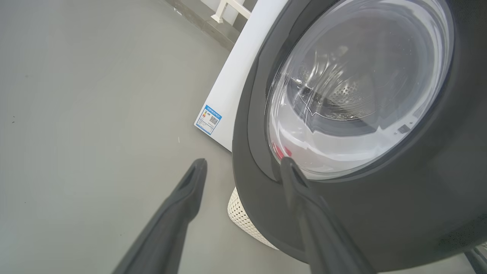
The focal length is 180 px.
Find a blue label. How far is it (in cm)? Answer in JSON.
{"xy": [209, 120], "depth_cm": 70.4}
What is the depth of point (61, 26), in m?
0.728
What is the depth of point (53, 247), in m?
0.381
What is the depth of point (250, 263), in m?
0.575
